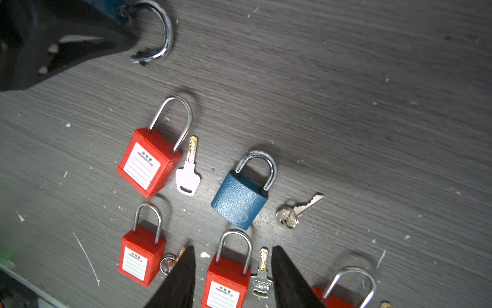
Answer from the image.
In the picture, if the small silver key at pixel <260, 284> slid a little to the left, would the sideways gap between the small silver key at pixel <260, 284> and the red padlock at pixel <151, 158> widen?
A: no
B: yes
A
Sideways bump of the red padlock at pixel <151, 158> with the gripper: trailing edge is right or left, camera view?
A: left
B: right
B
